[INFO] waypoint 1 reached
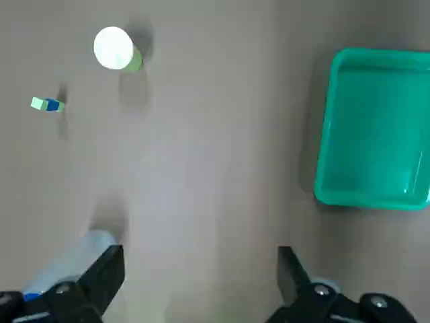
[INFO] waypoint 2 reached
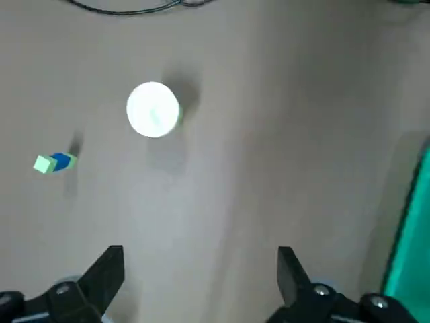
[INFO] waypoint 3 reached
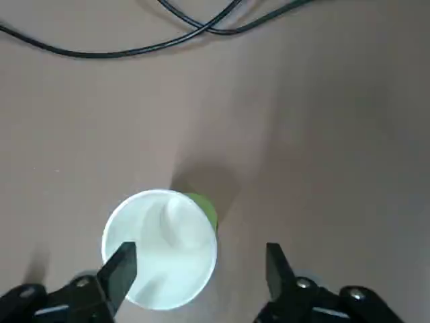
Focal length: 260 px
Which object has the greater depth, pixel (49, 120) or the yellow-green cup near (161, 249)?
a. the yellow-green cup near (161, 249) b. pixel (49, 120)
b. pixel (49, 120)
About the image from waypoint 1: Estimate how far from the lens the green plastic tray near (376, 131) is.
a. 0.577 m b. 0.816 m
a. 0.577 m
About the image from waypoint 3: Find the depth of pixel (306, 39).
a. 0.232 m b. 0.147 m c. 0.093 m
a. 0.232 m
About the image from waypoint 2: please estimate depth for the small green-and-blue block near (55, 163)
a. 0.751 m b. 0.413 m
b. 0.413 m
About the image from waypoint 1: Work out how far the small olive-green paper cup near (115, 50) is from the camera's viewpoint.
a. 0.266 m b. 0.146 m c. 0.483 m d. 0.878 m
c. 0.483 m
